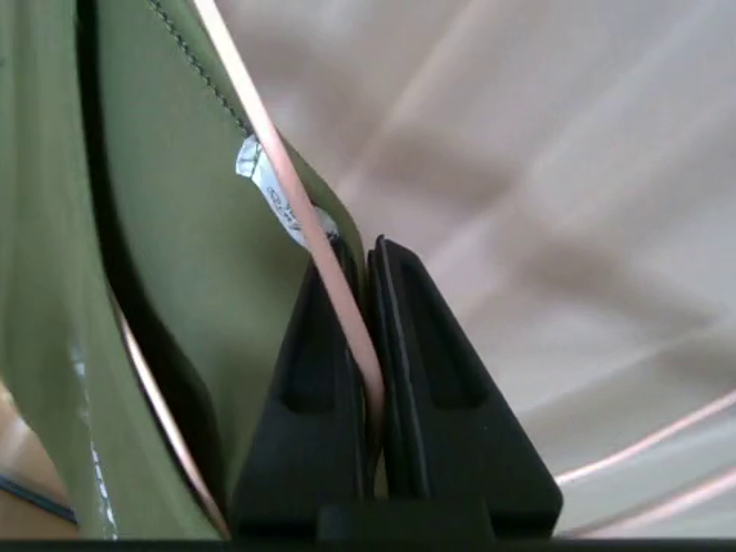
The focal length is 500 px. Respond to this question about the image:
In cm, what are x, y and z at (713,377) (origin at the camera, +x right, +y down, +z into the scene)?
(35.8, 10.6, 54.5)

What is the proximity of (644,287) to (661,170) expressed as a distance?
0.130 metres

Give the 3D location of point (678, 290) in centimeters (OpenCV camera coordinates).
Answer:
(27.0, 1.3, 45.6)

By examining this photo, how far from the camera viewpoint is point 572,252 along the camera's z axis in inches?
17.14

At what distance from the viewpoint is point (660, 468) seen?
0.711m

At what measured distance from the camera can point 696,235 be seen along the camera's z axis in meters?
0.409

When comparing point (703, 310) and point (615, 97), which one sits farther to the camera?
point (703, 310)

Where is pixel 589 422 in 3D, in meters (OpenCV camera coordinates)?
(0.274, 0.182, 0.642)

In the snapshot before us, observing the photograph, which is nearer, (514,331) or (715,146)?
(715,146)

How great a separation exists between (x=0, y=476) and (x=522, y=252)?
34.27 inches

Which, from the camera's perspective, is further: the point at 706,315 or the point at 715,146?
the point at 706,315

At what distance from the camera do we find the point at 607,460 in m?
0.717

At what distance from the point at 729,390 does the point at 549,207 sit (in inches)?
13.18

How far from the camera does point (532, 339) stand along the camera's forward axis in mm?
535

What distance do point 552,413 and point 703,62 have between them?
44.5 cm

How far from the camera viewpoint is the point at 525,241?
1.420 feet

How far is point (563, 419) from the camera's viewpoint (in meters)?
0.648

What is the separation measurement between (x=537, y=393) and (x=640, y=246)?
0.250m

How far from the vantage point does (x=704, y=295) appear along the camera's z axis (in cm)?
45.7

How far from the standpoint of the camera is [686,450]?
661mm

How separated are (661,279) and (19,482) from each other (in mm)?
947
